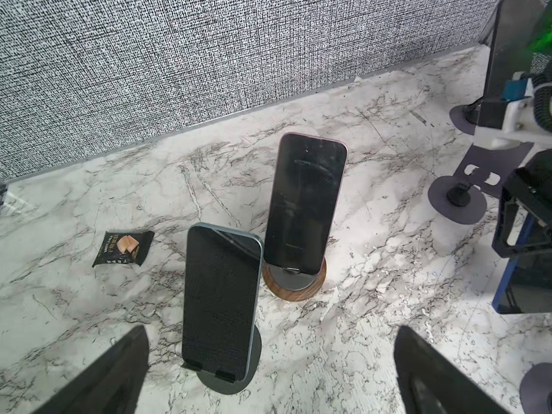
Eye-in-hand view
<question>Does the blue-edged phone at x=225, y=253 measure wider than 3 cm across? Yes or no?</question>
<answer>yes</answer>
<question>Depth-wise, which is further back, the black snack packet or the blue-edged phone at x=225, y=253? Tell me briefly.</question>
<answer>The black snack packet is more distant.</answer>
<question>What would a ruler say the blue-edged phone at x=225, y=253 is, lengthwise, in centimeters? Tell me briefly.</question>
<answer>Roughly 14.3 cm at its longest.</answer>
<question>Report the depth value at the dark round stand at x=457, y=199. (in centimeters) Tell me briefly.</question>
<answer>Roughly 39.0 cm.</answer>
